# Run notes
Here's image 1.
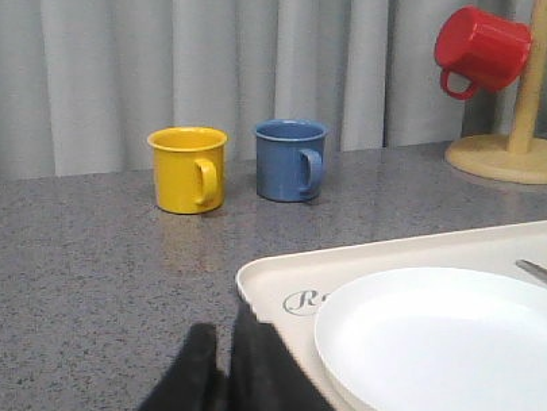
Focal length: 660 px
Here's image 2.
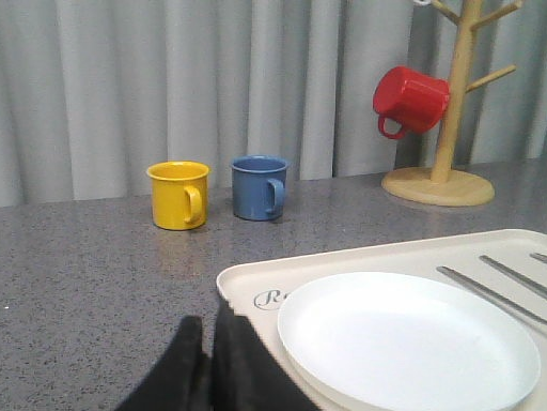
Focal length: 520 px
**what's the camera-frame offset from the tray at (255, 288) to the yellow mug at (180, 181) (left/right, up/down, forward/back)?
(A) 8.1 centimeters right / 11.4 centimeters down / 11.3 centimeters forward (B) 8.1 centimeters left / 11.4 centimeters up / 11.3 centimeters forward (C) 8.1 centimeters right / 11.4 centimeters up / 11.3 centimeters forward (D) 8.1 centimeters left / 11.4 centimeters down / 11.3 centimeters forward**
B

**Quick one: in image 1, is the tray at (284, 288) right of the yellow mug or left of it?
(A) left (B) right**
B

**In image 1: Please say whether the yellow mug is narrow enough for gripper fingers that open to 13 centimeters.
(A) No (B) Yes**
B

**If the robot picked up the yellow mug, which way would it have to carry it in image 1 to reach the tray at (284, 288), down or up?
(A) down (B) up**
A

